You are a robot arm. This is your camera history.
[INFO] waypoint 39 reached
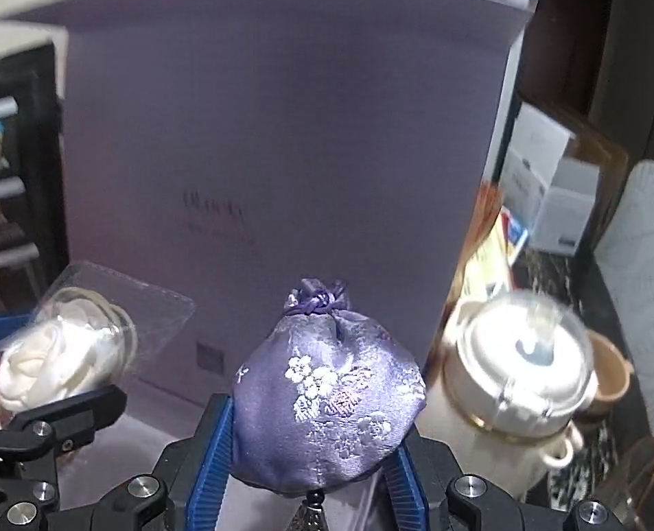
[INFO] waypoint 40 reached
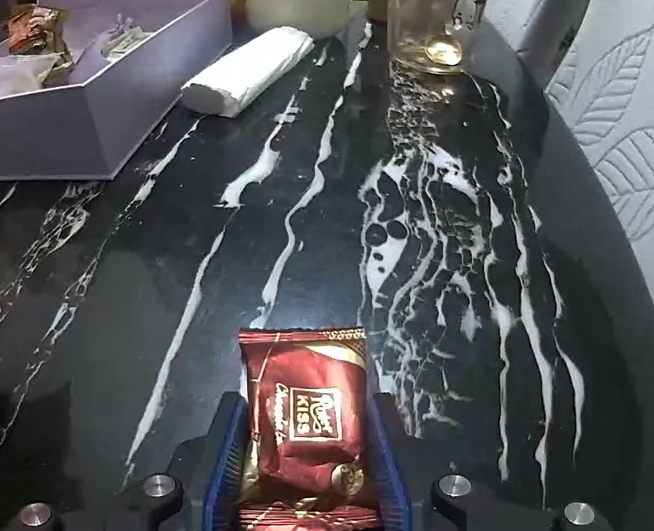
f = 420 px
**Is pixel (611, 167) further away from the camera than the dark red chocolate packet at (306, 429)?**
yes

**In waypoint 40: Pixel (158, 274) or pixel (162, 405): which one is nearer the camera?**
pixel (162, 405)

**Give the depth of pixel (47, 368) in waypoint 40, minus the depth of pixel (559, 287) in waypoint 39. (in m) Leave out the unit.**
-0.388

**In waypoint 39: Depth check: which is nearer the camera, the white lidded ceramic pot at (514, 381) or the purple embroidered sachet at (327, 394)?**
purple embroidered sachet

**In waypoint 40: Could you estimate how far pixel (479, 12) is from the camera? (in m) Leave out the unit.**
0.271

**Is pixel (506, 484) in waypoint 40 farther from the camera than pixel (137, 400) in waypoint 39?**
no

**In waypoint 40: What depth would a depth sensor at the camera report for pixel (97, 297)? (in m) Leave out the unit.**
0.151

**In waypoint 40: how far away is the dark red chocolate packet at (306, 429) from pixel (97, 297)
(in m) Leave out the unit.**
0.101

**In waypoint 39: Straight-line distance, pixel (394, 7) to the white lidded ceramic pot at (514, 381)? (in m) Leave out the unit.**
0.157

